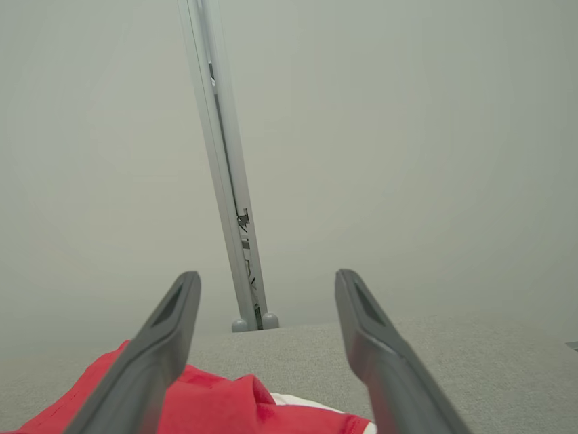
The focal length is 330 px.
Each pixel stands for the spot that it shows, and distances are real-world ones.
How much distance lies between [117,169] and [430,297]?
751 millimetres

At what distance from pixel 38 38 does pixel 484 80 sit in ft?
2.890

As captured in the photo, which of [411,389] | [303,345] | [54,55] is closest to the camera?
[411,389]

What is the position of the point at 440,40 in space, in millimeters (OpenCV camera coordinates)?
(286, -335, 684)

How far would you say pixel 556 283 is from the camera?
0.774 meters

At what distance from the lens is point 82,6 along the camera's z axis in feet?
2.103

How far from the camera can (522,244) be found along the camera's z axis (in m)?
0.757

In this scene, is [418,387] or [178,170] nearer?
[418,387]

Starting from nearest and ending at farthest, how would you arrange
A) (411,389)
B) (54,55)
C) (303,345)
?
(411,389) < (303,345) < (54,55)

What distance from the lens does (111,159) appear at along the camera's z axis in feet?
2.259

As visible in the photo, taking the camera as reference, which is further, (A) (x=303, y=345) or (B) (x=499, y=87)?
(B) (x=499, y=87)

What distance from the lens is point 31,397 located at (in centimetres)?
35.1

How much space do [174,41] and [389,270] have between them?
2.148 feet

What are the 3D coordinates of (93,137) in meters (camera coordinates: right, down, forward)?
(-0.409, -0.167, 0.680)

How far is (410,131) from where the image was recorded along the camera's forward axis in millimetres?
712

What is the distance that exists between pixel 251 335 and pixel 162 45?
0.575m

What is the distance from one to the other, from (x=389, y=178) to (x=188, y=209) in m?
0.434

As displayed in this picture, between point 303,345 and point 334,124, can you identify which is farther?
point 334,124

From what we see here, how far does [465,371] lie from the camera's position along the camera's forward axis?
13.57 inches

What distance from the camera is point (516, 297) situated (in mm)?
779

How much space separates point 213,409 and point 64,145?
696mm

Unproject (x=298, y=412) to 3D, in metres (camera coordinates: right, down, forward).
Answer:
(0.006, 0.130, 0.211)

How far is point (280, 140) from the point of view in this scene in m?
0.709
